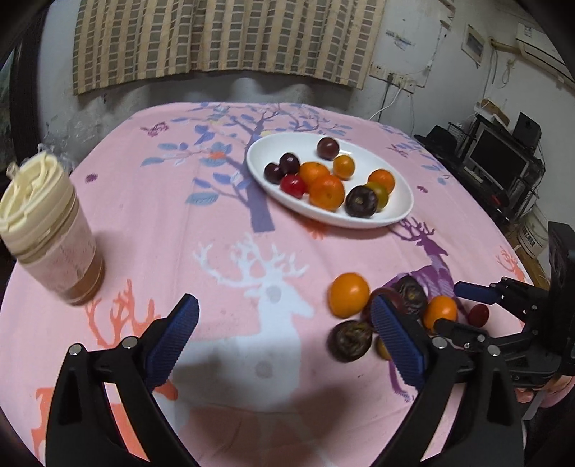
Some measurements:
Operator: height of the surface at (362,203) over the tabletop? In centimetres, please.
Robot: 2.5 cm
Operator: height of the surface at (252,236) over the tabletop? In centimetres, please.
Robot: 0.0 cm
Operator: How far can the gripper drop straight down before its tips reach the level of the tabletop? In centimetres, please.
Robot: 4.9 cm
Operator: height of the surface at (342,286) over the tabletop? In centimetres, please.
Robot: 2.3 cm
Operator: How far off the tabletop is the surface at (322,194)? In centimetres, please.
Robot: 2.9 cm
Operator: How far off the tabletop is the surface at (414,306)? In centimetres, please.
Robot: 1.7 cm
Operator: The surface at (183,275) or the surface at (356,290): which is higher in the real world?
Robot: the surface at (356,290)
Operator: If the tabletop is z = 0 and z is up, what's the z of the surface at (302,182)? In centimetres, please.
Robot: 2.4 cm
